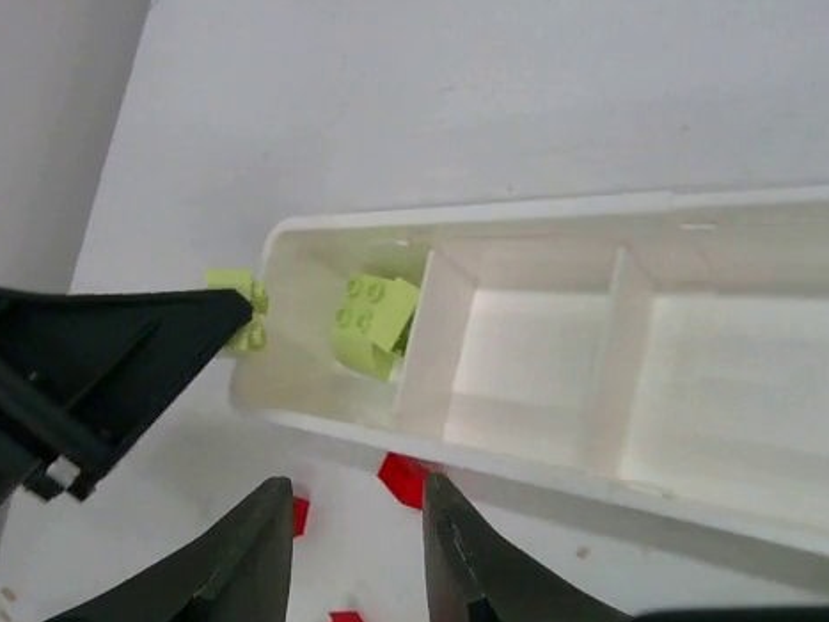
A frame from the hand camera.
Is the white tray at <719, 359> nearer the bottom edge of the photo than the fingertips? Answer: no
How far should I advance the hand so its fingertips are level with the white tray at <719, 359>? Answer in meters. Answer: 0.093
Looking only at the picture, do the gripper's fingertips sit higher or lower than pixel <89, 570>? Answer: higher
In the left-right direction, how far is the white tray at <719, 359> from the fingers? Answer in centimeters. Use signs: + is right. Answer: +12.9
